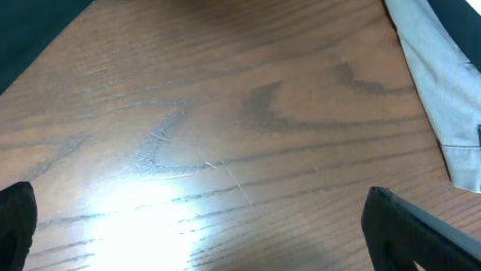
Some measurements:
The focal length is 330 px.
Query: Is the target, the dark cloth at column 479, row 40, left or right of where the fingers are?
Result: right
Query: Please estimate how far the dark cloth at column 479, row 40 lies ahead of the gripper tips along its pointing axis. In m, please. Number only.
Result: 0.155
